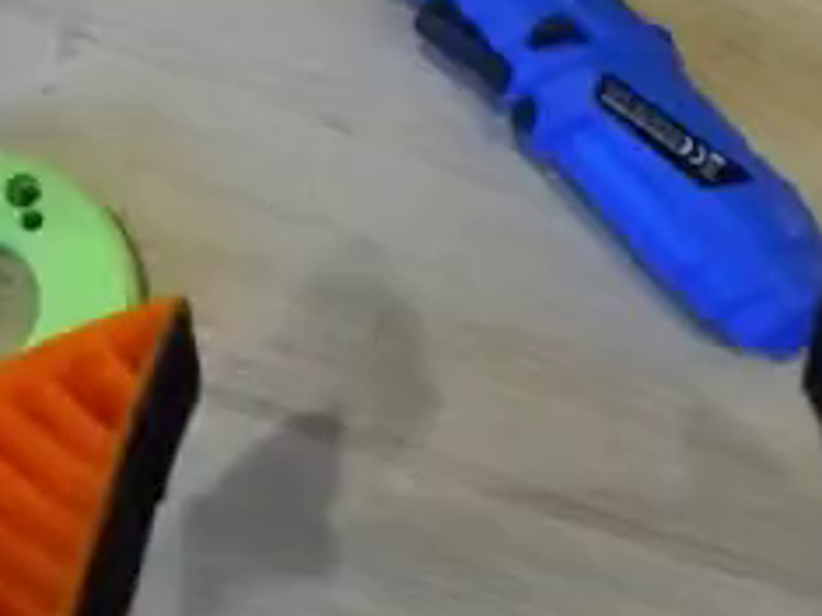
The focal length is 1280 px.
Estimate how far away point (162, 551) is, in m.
0.363
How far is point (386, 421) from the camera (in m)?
0.380
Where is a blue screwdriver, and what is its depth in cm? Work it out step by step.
Pixel: (568, 89)
Edges: (519, 144), (648, 21)
Size in pixels = sqrt((648 - 519)^2 + (144 - 21)^2) = 178 px
Actual size: about 5.2 cm
Distance from the camera = focal length * actual size / size in pixels = 1280 * 5.2 / 178 = 37.4 cm
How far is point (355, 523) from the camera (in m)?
0.372
